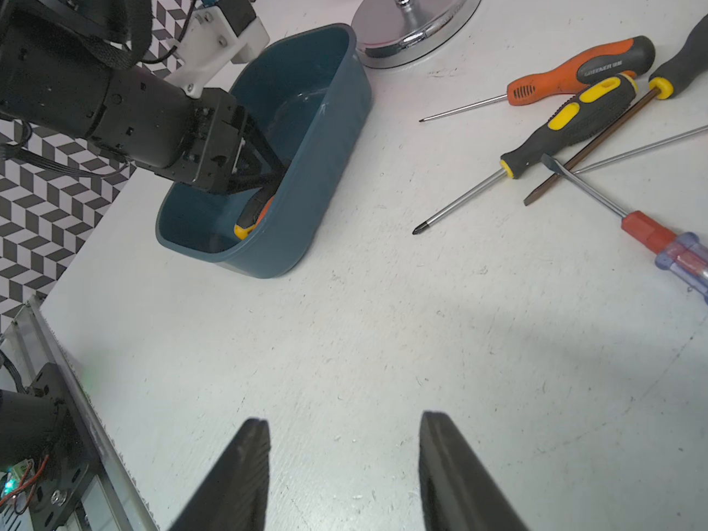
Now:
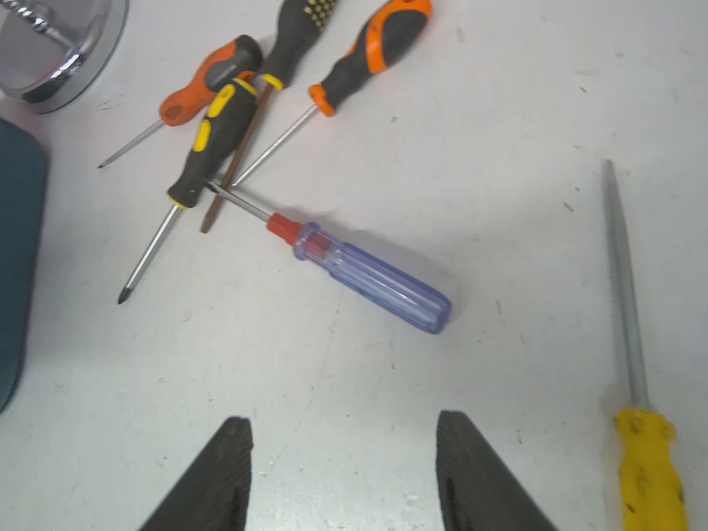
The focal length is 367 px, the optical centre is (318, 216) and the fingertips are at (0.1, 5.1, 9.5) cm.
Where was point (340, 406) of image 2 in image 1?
[671, 435]
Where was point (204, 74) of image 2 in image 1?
[579, 63]
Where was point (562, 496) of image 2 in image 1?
out of view
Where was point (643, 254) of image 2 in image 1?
out of view
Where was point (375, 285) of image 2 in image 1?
out of view
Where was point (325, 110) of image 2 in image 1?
out of view
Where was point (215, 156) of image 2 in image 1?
[567, 139]
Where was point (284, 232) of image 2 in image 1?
[647, 234]
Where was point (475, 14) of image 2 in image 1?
out of view
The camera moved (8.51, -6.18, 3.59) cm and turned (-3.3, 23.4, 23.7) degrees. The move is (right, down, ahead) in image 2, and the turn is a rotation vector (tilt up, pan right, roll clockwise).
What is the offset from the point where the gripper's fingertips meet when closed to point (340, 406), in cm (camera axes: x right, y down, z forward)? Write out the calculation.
In image 1: (671, 435)
Lens distortion: small
With the camera's turn undone = (671, 435) rotated by (3.3, -23.4, -23.7) degrees = (489, 267)
Parallax in x = 489 - 340 = 149 px
Pixels from centre = 489 - 318 = 171 px
Depth = (focal length × move right - pixels from centre × move ahead) / parallax = (367 × 8.51 - 171 × 3.59) / 149 = (3123.17 - 613.89) / 149 = 2509.28 / 149 = 16.8 cm
Right of the camera ≈ 1.0 cm
Down from the camera ≈ 8.1 cm
Offset = (right, down, depth) - fingertips = (1.0, 8.1, 16.8) - (0.1, 5.1, 9.5) = (0.9, 3.0, 7.3) cm
Between the fingers? no
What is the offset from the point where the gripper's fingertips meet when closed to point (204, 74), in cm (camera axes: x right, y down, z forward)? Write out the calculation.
In image 1: (579, 63)
Lens distortion: small
With the camera's turn undone = (579, 63) rotated by (3.3, -23.4, -23.7) degrees = (331, 8)
Parallax in x = 331 - 204 = 127 px
Pixels from centre = 331 - 318 = 13 px
Depth = (focal length × move right - pixels from centre × move ahead) / parallax = (367 × 8.51 - 13 × 3.59) / 127 = (3123.17 - 46.67) / 127 = 3076.5 / 127 = 24.2 cm
Right of the camera ≈ -7.6 cm
Down from the camera ≈ -8.8 cm
Offset = (right, down, depth) - fingertips = (-7.6, -8.8, 24.2) - (0.1, 5.1, 9.5) = (-7.7, -13.9, 14.7) cm
Between the fingers? no
